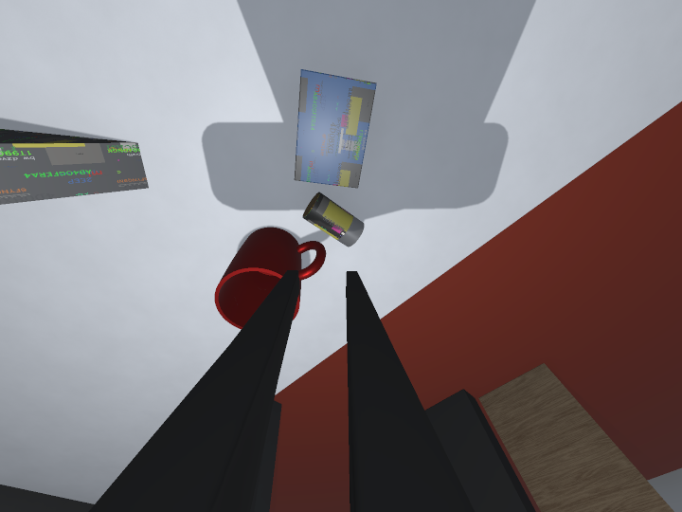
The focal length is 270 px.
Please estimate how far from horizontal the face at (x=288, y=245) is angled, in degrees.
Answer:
87
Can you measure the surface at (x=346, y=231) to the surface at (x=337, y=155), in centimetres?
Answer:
8.0
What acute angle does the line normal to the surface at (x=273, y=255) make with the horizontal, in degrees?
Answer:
1
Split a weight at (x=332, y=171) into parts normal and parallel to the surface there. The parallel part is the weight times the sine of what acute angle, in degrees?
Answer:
0
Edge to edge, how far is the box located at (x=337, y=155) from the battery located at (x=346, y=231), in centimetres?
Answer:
1.6
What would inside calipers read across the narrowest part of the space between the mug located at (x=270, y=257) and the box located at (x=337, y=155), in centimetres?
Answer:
6.3
